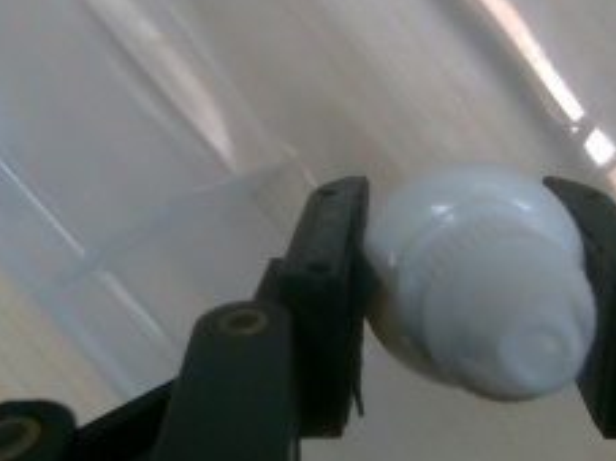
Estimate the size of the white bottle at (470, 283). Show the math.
Actual span ≈ 2.7 cm
Edges: (384, 290), (584, 275)
Span in pixels = √((584 − 384)² + (290 − 275)²) = 201 px
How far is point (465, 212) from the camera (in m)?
0.080
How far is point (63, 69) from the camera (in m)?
0.187
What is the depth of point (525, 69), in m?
0.189
